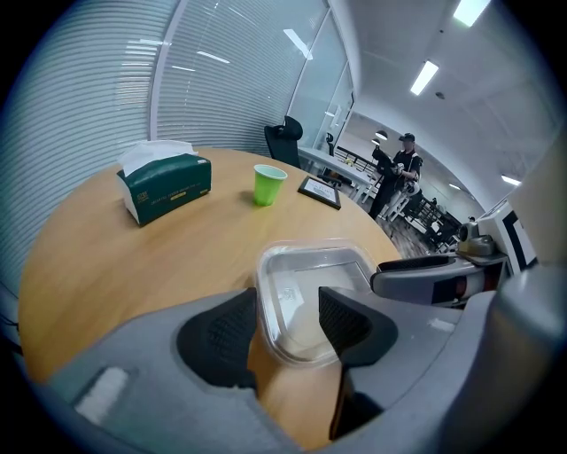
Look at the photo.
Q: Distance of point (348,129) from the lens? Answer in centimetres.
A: Roughly 315 cm
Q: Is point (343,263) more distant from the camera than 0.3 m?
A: No
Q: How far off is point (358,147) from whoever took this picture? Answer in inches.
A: Roughly 129 in
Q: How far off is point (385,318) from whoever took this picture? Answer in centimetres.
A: Roughly 4 cm
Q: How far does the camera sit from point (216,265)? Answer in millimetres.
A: Roughly 163 mm
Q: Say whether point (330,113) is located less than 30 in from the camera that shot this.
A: No
